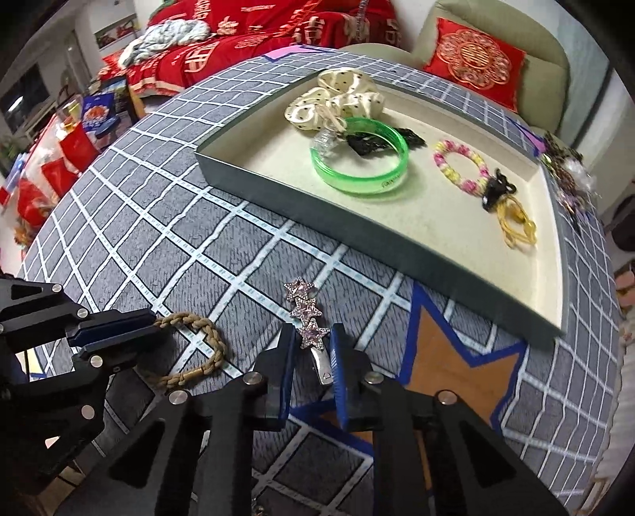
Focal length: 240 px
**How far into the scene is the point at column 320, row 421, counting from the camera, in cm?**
Roughly 10.9 centimetres from the viewpoint.

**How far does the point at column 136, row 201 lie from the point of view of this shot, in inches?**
7.0 inches.

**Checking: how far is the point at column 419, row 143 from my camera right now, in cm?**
Somewhere near 19.6 centimetres.

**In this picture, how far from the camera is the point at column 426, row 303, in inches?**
5.3 inches from the camera.

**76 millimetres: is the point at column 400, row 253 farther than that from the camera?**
Yes

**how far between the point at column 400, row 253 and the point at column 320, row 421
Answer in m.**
They're about 0.099 metres apart.

